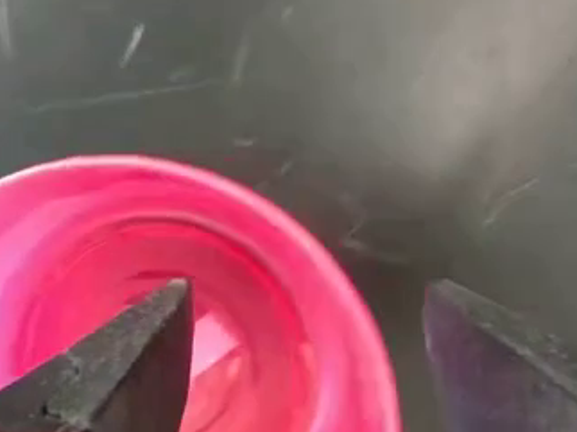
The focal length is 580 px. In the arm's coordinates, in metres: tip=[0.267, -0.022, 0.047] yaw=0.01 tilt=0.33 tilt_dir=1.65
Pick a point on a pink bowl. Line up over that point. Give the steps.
Pink bowl: at (65, 278)
Going straight down, the gripper lands at: (301, 273)
Error right in the picture ≈ -0.066 m
Error up in the picture ≈ -0.002 m
Picture right, in the arm's axes = (cos(yaw), sin(yaw)) = (cos(0.01), sin(0.01)) = (1.000, 0.010)
Picture up, in the arm's axes = (-sin(yaw), cos(yaw)) = (-0.010, 1.000)
Move = error right * picture right + error up * picture up = -0.066 * (1.000, 0.010) + (-0.002) * (-0.010, 1.000) = (-0.066, -0.003) m
New position = tip + move = (0.267, -0.022) + (-0.066, -0.003) = (0.201, -0.025) m
Distance to move = sqrt((-0.066)^2 + (-0.003)^2) = 0.066 m
Lined up before moving (within 0.02 m)? 0.066 >= 0.02, so no
